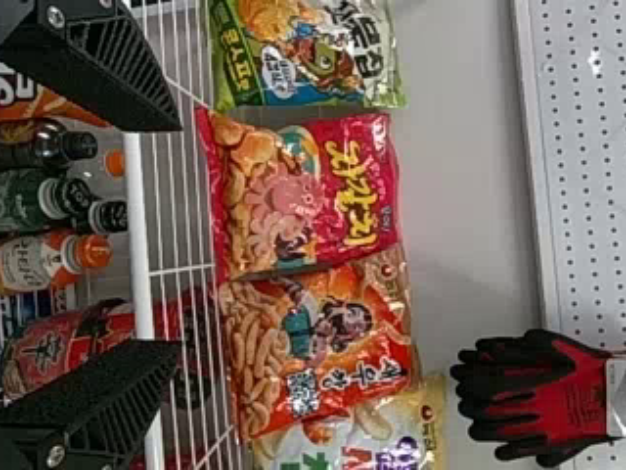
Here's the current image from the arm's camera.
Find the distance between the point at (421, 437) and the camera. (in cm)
48.2 centimetres.
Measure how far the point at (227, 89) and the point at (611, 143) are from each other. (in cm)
Roughly 43.6 centimetres in a straight line.
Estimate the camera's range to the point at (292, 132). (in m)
Roughly 0.445 metres.
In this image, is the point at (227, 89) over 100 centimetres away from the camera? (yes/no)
no
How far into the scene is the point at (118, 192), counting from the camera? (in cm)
About 54.7 centimetres from the camera.
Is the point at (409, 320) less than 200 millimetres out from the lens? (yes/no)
no
